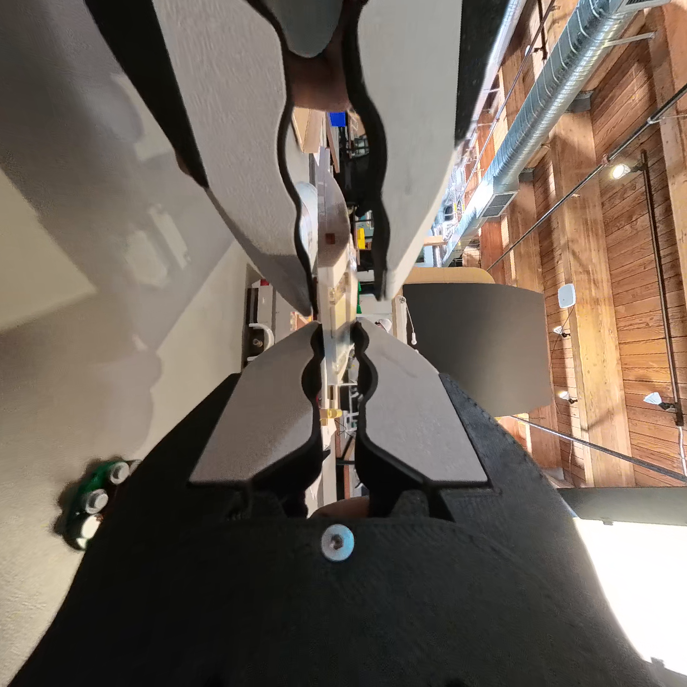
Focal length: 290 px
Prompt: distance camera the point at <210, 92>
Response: 7.2 cm

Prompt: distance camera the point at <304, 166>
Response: 48.0 cm

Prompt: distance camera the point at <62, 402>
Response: 10.2 cm

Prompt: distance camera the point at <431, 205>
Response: 9.4 cm

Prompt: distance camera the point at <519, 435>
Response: 485.5 cm

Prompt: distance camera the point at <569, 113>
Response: 322.8 cm

